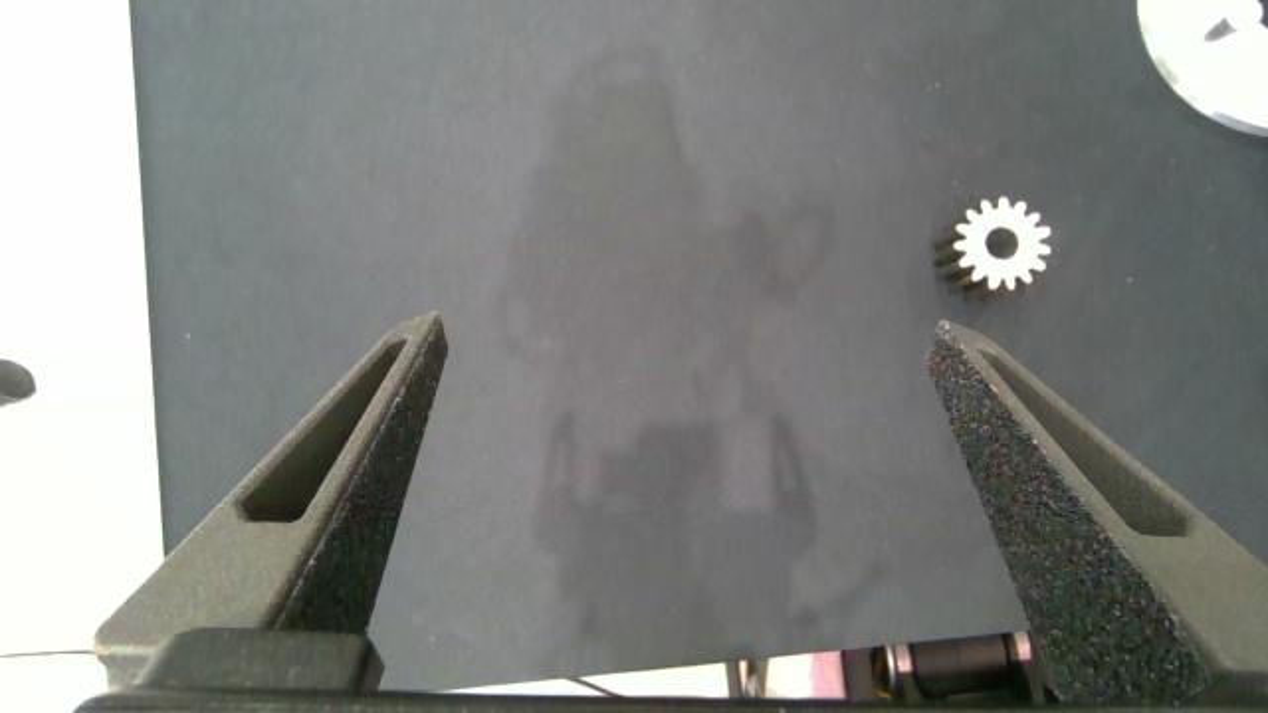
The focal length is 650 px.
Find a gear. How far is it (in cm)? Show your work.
Pixel: (1001, 248)
Opposite edges: (993, 290), (1007, 198)
Apparent size = √((1007 - 993)² + (290 - 198)²) = 93 px
Physical size ≈ 4.3 cm
Distance = focal length · physical size / apparent size = 650 · 4.3 / 93 = 30.1 cm
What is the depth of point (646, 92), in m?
0.329
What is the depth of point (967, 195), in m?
0.317
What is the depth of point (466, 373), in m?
0.321
